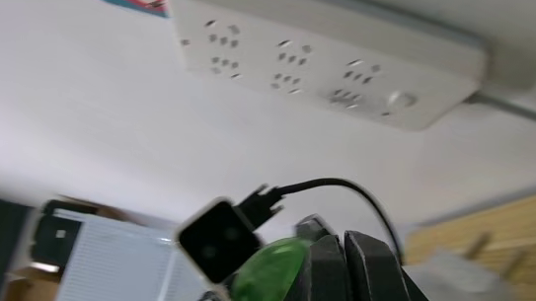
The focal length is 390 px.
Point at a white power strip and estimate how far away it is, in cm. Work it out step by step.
Pixel: (320, 52)
Edges: (167, 3), (476, 90)
Apparent size = sqrt((476 - 167)^2 + (90 - 3)^2) = 321 px
Real size ≈ 18.0 cm
Distance = focal length * real size / apparent size = 390 * 18.0 / 321 = 21.9 cm
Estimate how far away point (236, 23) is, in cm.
20.7
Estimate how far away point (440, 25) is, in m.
0.215
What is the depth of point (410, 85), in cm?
23.0
